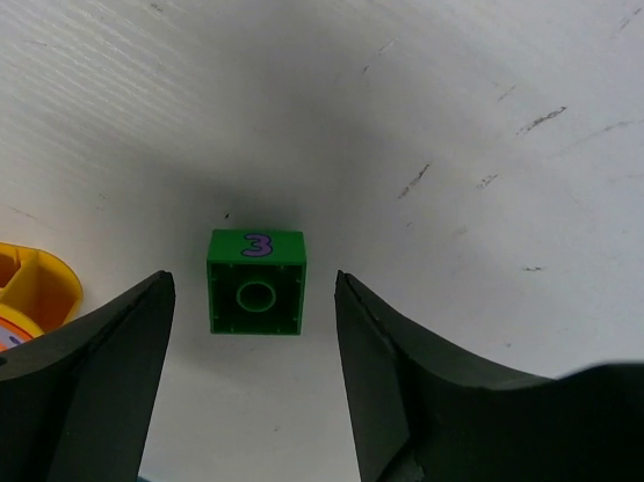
the green lego depth (from camera): 15.0cm
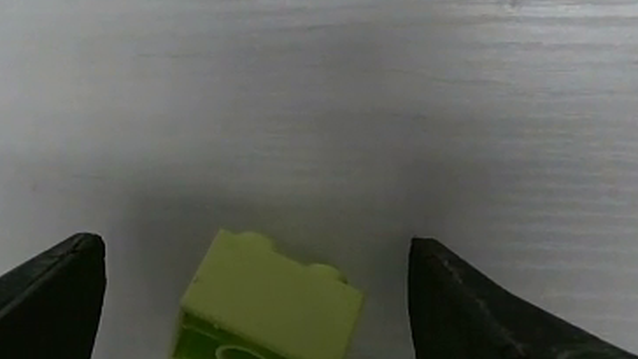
the lime-green brick at (265, 328) depth (from camera): 12.6cm
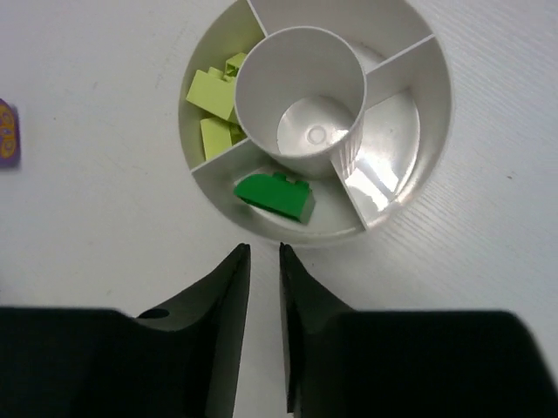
the purple lego depth (from camera): 31.9cm
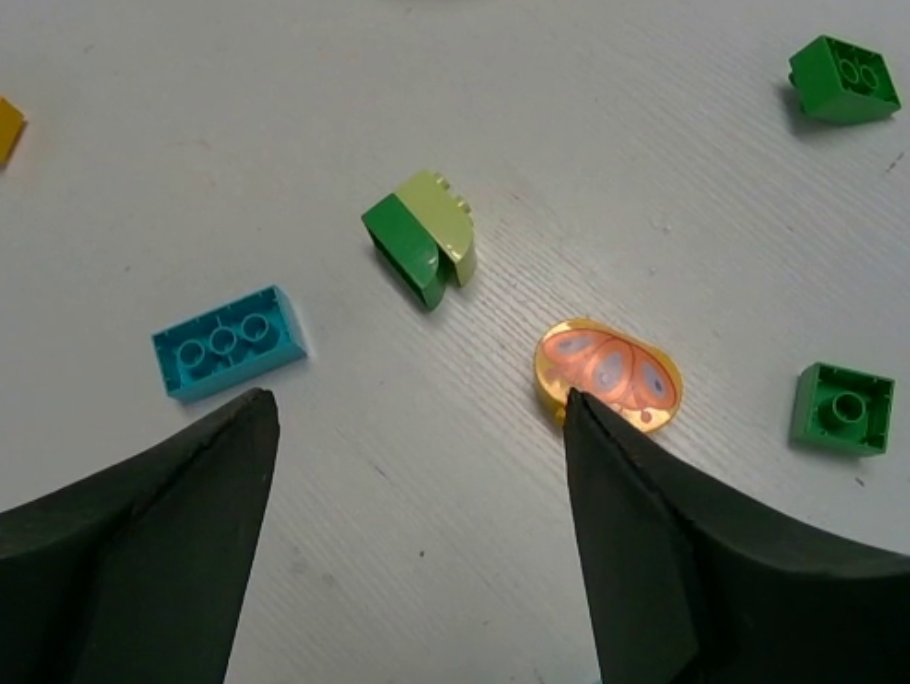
the green brick at (844, 404) depth (from camera): 30.4cm
